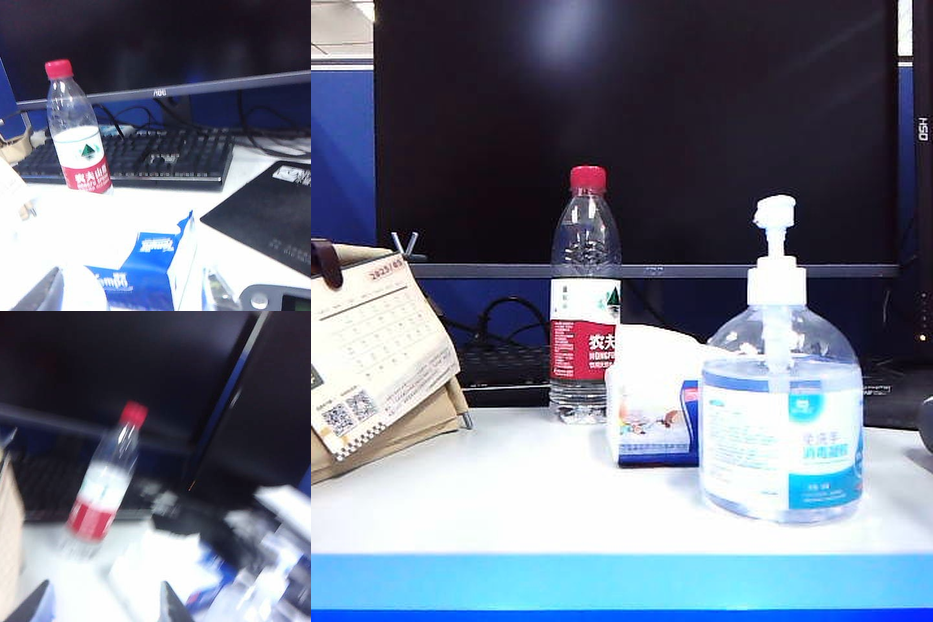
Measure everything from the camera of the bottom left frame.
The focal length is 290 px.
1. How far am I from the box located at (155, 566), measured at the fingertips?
31.0 centimeters
